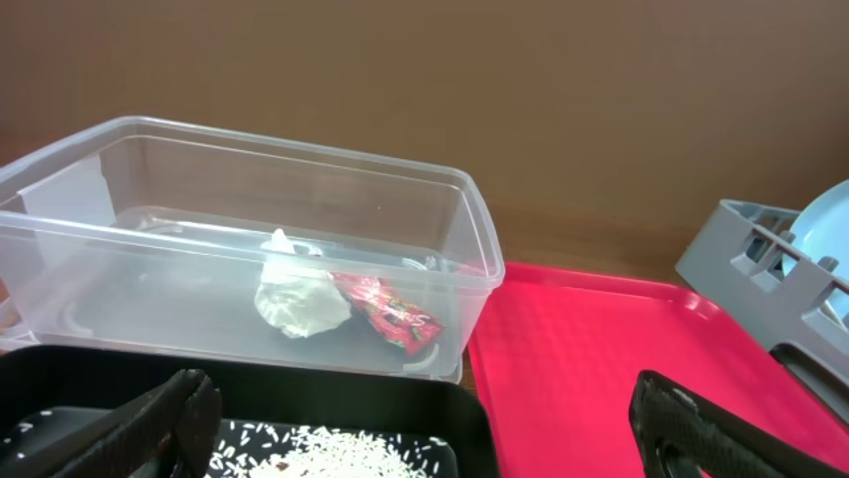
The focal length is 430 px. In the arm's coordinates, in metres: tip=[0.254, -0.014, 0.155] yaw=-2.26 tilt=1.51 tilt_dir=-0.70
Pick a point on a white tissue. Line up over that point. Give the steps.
White tissue: at (301, 304)
Where the gripper would land: below the image
Offset right in the image ~ -0.058 m
Offset up in the image ~ 0.146 m
Image right, in the arm's axes = (cos(yaw), sin(yaw)) = (cos(-2.26), sin(-2.26)) = (-0.636, -0.772)
Image up, in the arm's axes = (-sin(yaw), cos(yaw)) = (0.772, -0.636)
Move = offset right * image right + offset up * image up = -0.058 * (-0.636, -0.772) + 0.146 * (0.772, -0.636) = (0.150, -0.048) m
New position = tip + move = (0.254, -0.014) + (0.150, -0.048) = (0.404, -0.062) m
Length of the move = sqrt(0.150**2 + (-0.048)**2) = 0.157 m
Already lined up (within 0.02 m)? 0.157 >= 0.02, so no
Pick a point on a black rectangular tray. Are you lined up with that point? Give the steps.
Black rectangular tray: at (74, 380)
Where the gripper would land: below the image
Offset right in the image ~ -0.173 m
Offset up in the image ~ 0.103 m
Image right, in the arm's axes = (cos(yaw), sin(yaw)) = (cos(-2.26), sin(-2.26)) = (-0.636, -0.772)
Image up, in the arm's axes = (-sin(yaw), cos(yaw)) = (0.772, -0.636)
Move = offset right * image right + offset up * image up = -0.173 * (-0.636, -0.772) + 0.103 * (0.772, -0.636) = (0.190, 0.068) m
New position = tip + move = (0.254, -0.014) + (0.190, 0.068) = (0.444, 0.054) m
Length of the move = sqrt(0.190**2 + 0.068**2) = 0.202 m
Lined up (within 0.02 m)? 0.202 >= 0.02, so no
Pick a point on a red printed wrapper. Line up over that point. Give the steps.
Red printed wrapper: at (405, 324)
Where the gripper would land: below the image
Offset right in the image ~ 0.009 m
Offset up in the image ~ 0.150 m
Image right, in the arm's axes = (cos(yaw), sin(yaw)) = (cos(-2.26), sin(-2.26)) = (-0.636, -0.772)
Image up, in the arm's axes = (-sin(yaw), cos(yaw)) = (0.772, -0.636)
Move = offset right * image right + offset up * image up = 0.009 * (-0.636, -0.772) + 0.150 * (0.772, -0.636) = (0.110, -0.102) m
New position = tip + move = (0.254, -0.014) + (0.110, -0.102) = (0.364, -0.116) m
Length of the move = sqrt(0.110**2 + (-0.102)**2) = 0.150 m
Already lined up (within 0.02 m)? 0.150 >= 0.02, so no
